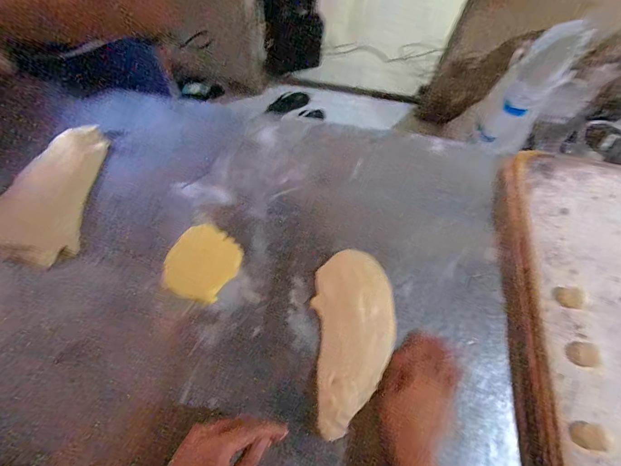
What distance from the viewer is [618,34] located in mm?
1404

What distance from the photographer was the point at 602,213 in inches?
22.65

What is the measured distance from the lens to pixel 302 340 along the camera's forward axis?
0.497 metres

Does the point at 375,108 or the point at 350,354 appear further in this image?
the point at 375,108

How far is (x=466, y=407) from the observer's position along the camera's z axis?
1.529ft

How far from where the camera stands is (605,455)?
413mm

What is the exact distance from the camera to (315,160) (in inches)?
25.86

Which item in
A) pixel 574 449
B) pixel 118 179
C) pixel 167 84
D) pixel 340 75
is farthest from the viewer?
pixel 340 75

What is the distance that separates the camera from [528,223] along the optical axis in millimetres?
564

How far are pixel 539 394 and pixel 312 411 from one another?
0.317 metres

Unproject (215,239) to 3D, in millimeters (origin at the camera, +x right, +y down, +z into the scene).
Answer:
(-156, 11, 550)

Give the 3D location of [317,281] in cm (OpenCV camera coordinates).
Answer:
(1.2, 7.7, 53.1)

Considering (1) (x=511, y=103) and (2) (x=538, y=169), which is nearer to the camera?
(2) (x=538, y=169)

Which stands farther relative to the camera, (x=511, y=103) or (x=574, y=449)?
(x=511, y=103)

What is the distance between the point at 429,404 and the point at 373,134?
49.4cm

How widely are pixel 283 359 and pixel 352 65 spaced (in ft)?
6.422

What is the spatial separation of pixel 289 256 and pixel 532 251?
395 mm

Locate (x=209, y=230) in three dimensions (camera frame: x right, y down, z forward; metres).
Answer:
(-0.169, -0.004, 0.556)

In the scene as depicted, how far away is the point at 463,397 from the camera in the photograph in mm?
471

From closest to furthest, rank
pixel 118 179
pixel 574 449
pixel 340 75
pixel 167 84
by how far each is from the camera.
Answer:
pixel 574 449
pixel 118 179
pixel 167 84
pixel 340 75

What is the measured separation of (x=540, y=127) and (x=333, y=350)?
1.823 meters

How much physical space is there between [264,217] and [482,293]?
0.382m

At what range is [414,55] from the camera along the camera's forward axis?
1950 millimetres
